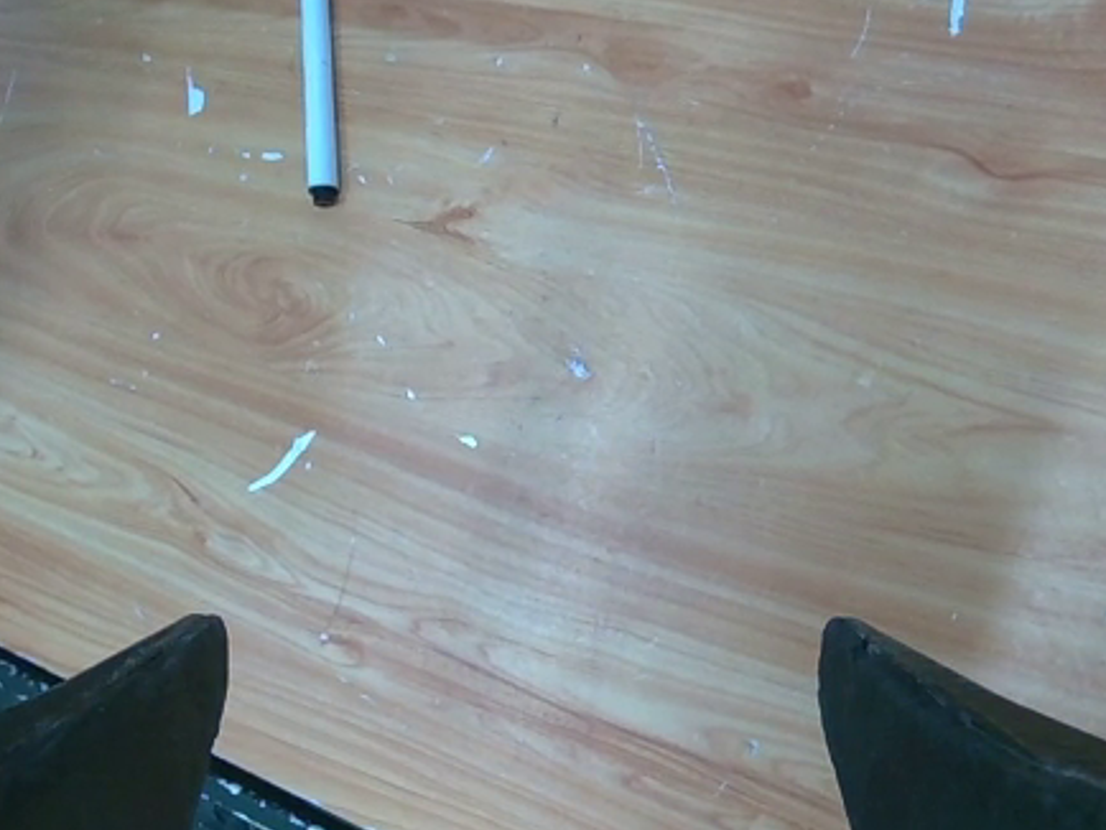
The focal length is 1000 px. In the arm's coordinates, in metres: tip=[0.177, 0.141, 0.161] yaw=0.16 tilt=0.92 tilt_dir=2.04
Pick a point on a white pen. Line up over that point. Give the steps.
White pen: pixel (322, 164)
Spot straight below the gripper: (696, 571)
Offset right in the picture ≈ -0.123 m
Offset up in the picture ≈ 0.131 m
Picture right, in the arm's axes = (cos(yaw), sin(yaw)) = (cos(0.16), sin(0.16)) = (0.987, 0.159)
Picture up, in the arm's axes = (-sin(yaw), cos(yaw)) = (-0.159, 0.987)
Move = offset right · picture right + offset up · picture up = -0.123 · (0.987, 0.159) + 0.131 · (-0.159, 0.987) = (-0.142, 0.110) m
New position = tip + move = (0.177, 0.141) + (-0.142, 0.110) = (0.035, 0.251) m
Distance to move = √((-0.142)² + 0.110²) = 0.180 m
Lined up before moving (within 0.02 m)? 0.180 ≥ 0.02, so no
